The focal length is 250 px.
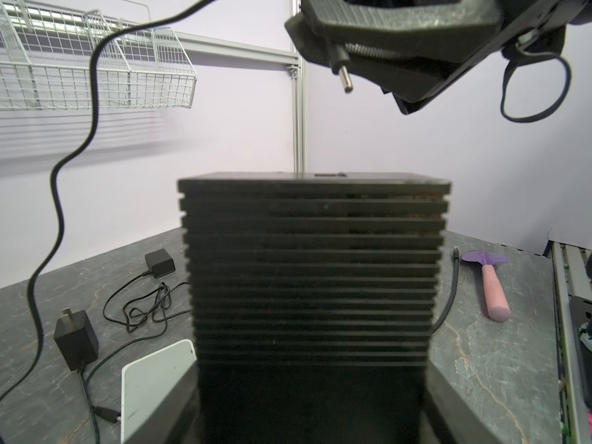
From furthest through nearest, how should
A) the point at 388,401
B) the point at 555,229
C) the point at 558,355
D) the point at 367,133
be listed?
the point at 367,133, the point at 555,229, the point at 558,355, the point at 388,401

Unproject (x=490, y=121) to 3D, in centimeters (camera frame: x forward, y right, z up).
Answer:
(54.6, 44.1, 21.3)

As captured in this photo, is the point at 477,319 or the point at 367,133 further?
the point at 367,133

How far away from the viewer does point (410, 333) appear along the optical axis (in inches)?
2.65

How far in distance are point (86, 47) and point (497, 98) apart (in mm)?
815

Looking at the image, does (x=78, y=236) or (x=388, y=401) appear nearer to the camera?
(x=388, y=401)

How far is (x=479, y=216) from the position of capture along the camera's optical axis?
23.90 inches

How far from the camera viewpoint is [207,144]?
67.5 centimetres

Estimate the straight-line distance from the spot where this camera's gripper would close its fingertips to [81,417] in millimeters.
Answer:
297

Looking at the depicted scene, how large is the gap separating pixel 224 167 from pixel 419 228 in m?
0.718

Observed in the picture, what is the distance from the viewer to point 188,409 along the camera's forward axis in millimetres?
68

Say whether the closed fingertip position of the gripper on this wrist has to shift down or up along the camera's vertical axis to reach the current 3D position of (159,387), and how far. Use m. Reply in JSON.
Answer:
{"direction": "down", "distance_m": 0.103}

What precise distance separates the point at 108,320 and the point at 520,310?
591 millimetres

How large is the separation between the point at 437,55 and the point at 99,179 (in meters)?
0.624

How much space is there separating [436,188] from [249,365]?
66 millimetres

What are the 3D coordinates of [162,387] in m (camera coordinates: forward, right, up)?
(0.256, -0.132, -0.153)

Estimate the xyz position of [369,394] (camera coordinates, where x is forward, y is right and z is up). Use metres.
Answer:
(0.071, 0.021, -0.046)

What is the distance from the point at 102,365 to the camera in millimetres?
306

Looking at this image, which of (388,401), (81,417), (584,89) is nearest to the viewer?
(388,401)

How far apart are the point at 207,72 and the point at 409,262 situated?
71.8cm

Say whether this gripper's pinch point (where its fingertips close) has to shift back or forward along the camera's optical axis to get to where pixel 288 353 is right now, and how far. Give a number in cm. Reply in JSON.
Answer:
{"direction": "back", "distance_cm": 2.6}

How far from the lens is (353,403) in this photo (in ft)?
0.234

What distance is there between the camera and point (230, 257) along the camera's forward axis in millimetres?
64

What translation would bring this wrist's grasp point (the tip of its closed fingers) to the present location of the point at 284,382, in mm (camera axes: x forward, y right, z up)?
(-24, -6, 7)

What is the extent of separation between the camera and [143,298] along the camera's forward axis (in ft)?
1.338

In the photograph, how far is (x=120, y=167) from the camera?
1.792ft

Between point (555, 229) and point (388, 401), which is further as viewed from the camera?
point (555, 229)
